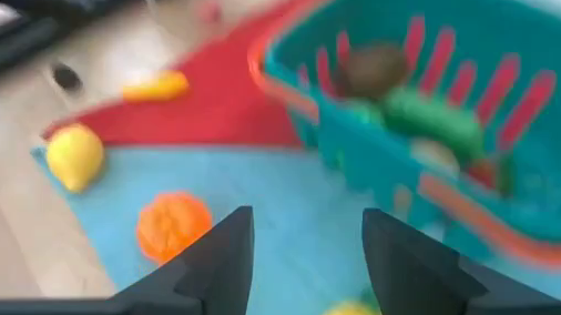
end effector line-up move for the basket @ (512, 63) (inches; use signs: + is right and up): [6.4, 1.2]
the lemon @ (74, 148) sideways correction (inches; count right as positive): -7.3
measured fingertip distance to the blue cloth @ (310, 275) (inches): 6.2
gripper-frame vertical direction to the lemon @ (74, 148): down
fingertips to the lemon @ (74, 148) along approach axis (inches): 7.4
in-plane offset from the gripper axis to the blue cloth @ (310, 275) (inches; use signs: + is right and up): [0.4, -4.3]
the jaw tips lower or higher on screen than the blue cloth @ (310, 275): higher
